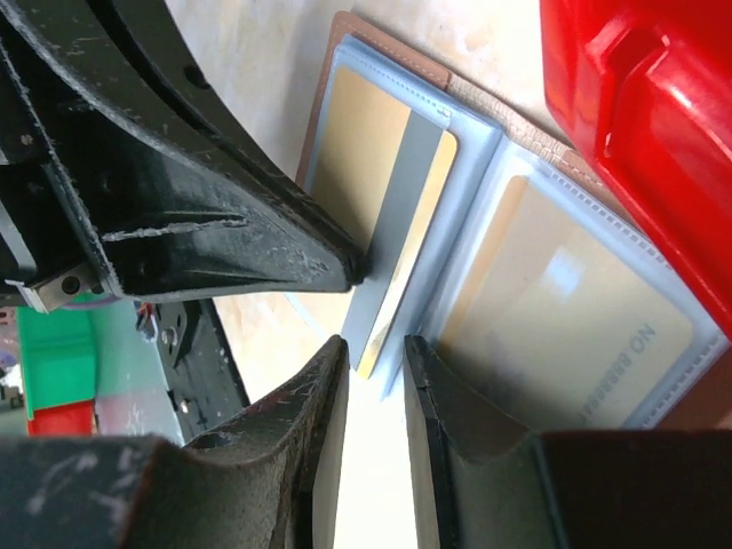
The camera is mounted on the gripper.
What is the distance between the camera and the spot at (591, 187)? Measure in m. 0.100 m
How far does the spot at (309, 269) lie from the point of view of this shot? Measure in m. 0.148 m
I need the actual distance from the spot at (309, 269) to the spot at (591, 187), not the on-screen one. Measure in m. 0.082 m
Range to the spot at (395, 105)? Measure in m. 0.137 m
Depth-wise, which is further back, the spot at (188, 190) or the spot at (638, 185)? the spot at (188, 190)
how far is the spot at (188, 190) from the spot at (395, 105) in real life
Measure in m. 0.067 m
